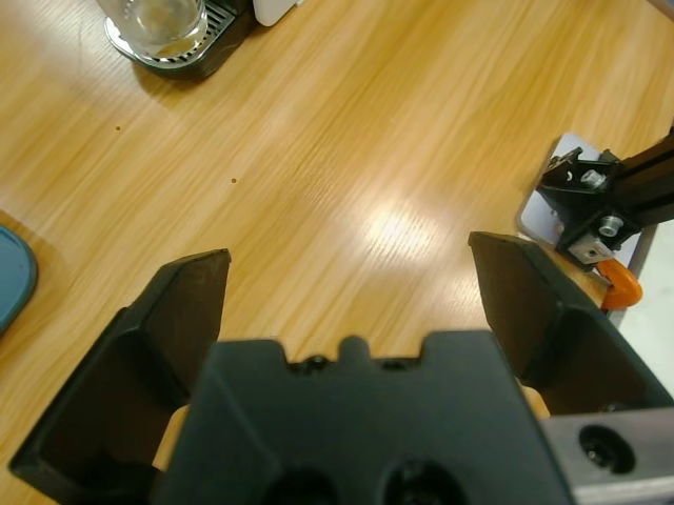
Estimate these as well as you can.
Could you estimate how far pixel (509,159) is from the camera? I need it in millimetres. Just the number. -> 288
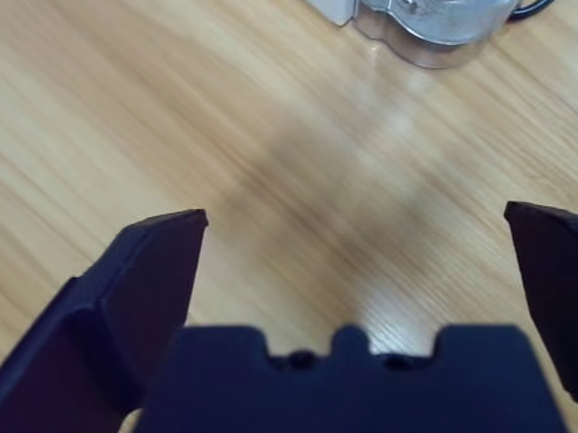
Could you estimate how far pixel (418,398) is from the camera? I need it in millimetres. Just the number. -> 46
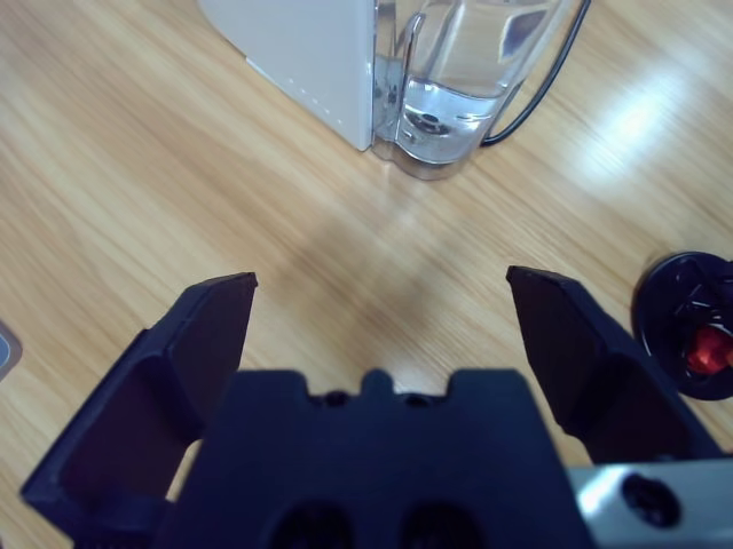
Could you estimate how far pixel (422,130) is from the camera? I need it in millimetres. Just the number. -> 216
